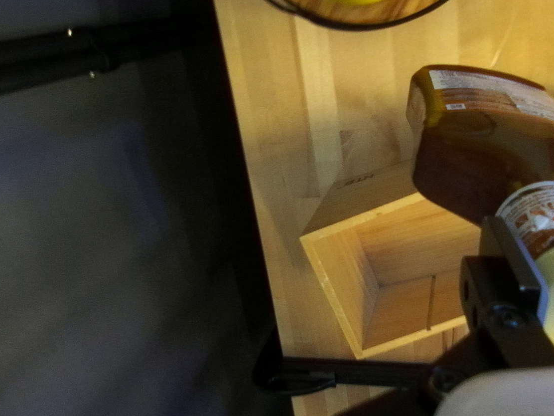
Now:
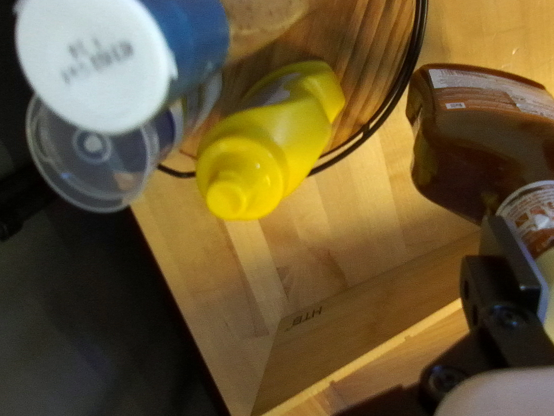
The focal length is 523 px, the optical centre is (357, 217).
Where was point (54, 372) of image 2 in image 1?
[121, 203]
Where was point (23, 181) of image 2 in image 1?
[128, 32]
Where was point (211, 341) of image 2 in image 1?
[266, 196]
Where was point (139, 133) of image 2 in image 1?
out of view
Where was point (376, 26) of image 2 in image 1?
out of view
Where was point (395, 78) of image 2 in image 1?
out of view
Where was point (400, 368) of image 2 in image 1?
[431, 249]
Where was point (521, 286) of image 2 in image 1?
on the gripper
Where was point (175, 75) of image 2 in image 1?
out of view
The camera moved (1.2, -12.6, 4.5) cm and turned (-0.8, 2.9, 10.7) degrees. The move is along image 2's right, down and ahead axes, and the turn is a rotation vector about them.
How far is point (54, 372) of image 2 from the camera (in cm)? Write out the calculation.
Same point in image 1: (121, 203)
Lens distortion: small
Without the rotation = (121, 203) rotated by (0.8, -2.9, -10.7) degrees = (89, 243)
Disparity in y = 243 − 372 = -129 px
Pixels from centre = 243 − 217 = 26 px
Depth = (focal length × move down − pixels from centre × move ahead) / disparity = (523 × (-12.6) − 26 × 4.5) / (-129) = (-6589.8 − 117) / (-129) = -6706.8 / (-129) = 52.0 cm
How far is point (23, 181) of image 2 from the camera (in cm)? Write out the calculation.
Same point in image 1: (128, 32)
Lens distortion: small
Without the rotation = (128, 32) rotated by (0.8, -2.9, -10.7) degrees = (62, 69)
Disparity in y = 69 − 181 = -112 px
Pixels from centre = 69 − 217 = -148 px
Depth = (focal length × move down − pixels from centre × move ahead) / disparity = (523 × (-12.6) − (-148) × 4.5) / (-112) = (-6589.8 − (-666)) / (-112) = -5923.8 / (-112) = 52.9 cm
